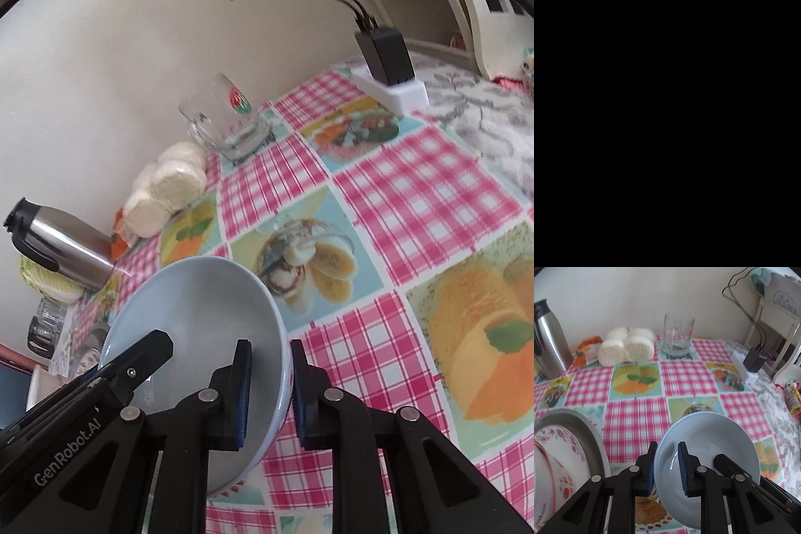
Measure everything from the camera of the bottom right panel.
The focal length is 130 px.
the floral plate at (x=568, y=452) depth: 14 cm
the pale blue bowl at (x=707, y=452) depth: 14 cm
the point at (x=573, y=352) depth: 38 cm
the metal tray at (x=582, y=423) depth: 15 cm
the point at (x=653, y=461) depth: 9 cm
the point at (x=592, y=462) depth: 13 cm
